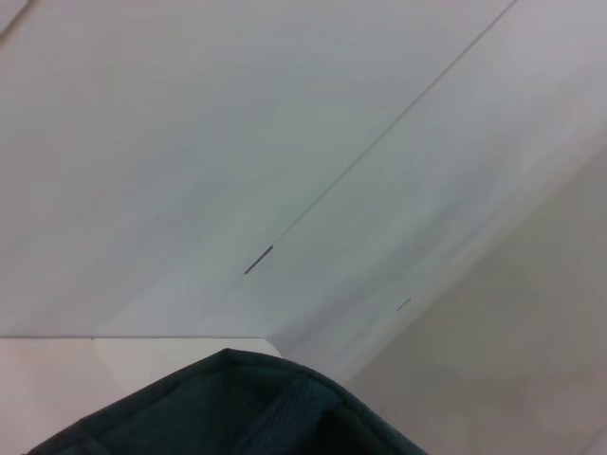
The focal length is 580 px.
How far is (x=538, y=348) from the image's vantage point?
5.023 feet

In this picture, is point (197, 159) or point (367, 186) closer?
point (197, 159)

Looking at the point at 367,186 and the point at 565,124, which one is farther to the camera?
the point at 565,124

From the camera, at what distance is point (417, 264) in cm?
111.1

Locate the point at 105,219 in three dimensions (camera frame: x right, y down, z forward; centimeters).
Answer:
(-13.0, -0.8, 39.5)

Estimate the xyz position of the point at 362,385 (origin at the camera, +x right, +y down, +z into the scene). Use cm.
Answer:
(18.4, 43.6, 163.0)

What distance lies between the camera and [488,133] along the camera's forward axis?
2.606 ft

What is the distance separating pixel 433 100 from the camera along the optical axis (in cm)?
59.8

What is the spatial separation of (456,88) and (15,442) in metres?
0.509

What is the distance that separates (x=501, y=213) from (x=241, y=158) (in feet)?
3.138

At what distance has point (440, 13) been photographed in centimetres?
48.0

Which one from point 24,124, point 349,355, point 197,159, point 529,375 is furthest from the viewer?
point 529,375

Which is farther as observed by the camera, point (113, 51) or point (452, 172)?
point (452, 172)

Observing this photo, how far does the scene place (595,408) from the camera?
1.482 meters

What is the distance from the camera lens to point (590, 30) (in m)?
0.754

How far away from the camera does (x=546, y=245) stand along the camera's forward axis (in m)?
1.560

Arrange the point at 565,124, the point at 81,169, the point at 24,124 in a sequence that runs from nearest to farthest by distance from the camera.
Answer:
the point at 24,124
the point at 81,169
the point at 565,124

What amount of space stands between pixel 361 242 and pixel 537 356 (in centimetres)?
97.1

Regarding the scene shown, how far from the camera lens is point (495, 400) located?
1.541 m

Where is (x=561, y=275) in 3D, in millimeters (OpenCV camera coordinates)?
(698, 119, 1540)

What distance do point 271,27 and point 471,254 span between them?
45.21 inches

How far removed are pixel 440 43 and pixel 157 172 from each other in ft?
0.930

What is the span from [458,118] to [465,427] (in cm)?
112.2
